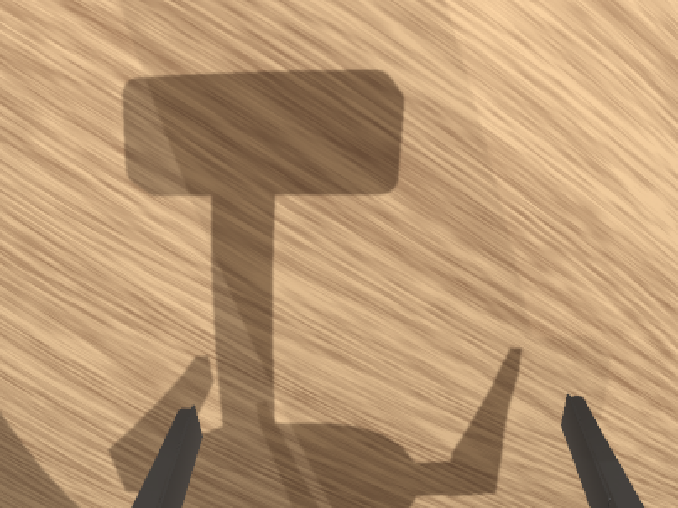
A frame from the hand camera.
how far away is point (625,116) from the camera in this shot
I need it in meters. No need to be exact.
0.14m
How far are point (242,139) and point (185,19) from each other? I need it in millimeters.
34mm
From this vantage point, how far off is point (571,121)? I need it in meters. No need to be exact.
0.15m
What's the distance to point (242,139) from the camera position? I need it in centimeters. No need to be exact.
15cm
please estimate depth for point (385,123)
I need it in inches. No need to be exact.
6in
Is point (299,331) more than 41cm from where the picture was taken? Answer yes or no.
no
